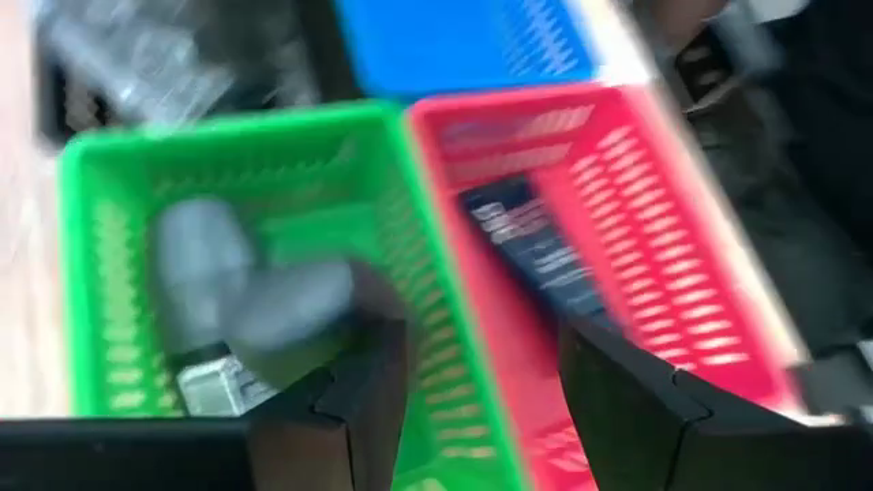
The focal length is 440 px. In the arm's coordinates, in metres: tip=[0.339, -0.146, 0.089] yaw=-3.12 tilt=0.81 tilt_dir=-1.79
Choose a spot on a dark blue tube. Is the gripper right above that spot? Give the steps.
Dark blue tube: at (525, 246)
Spot straight below the gripper: (439, 360)
Gap right in the image ~ 0.046 m
Gap up in the image ~ 0.059 m
Image right, in the arm's axes = (cos(yaw), sin(yaw)) = (cos(-3.12), sin(-3.12)) = (-1.000, -0.022)
Image up, in the arm's axes = (-sin(yaw), cos(yaw)) = (0.022, -1.000)
Move = gap right * image right + gap up * image up = 0.046 * (-1.000, -0.022) + 0.059 * (0.022, -1.000) = (-0.045, -0.060) m
Goal = tip + move = (0.339, -0.146) + (-0.045, -0.060) = (0.294, -0.206) m
Length of the move = sqrt((-0.045)**2 + (-0.060)**2) = 0.075 m
Lined up (within 0.02 m)? 0.075 >= 0.02, so no
